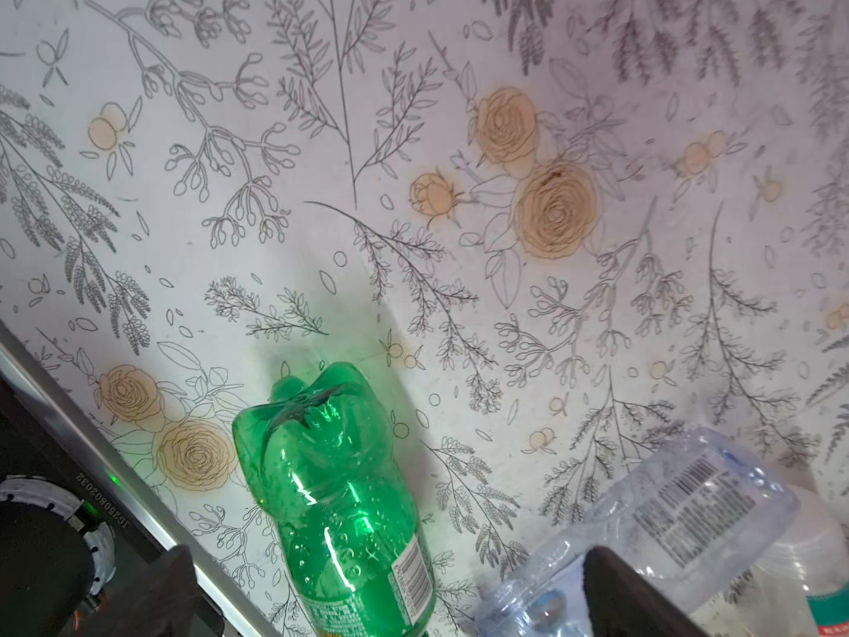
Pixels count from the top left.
Along the tool axis, the green bottle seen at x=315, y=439 sits beyond the tool tip by 4.9 cm.
Compared with the fingertips, the green bottle sits off to the side by 2.8 cm to the left.
